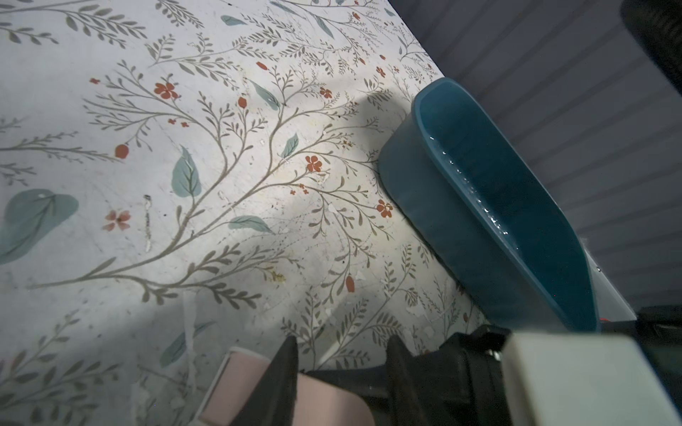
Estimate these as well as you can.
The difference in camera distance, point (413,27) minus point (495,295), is 31 cm.
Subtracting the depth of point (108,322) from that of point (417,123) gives 8 cm.
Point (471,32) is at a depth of 47 cm.
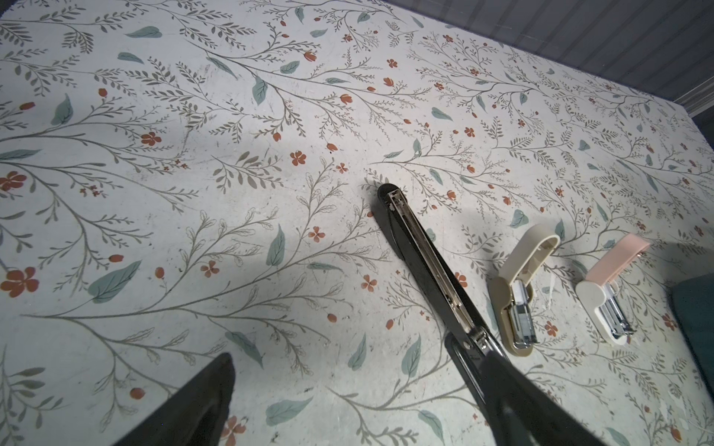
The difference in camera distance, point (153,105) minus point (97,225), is 5 cm.
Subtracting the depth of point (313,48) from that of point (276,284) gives -12 cm.
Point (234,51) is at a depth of 29 cm.
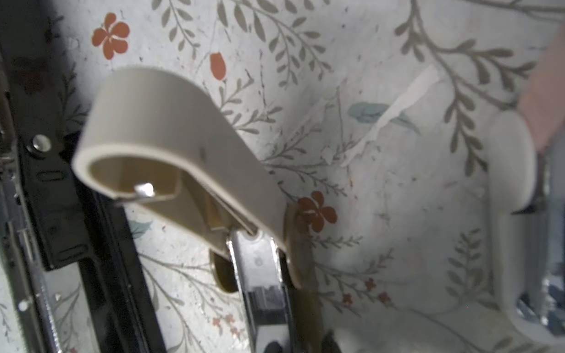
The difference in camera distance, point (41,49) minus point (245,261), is 3 cm.
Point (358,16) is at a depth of 10 cm.
